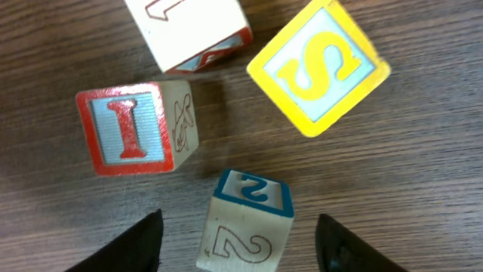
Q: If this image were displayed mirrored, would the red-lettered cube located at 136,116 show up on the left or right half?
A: right
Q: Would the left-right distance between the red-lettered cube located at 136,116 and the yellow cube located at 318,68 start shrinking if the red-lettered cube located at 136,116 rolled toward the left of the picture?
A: no
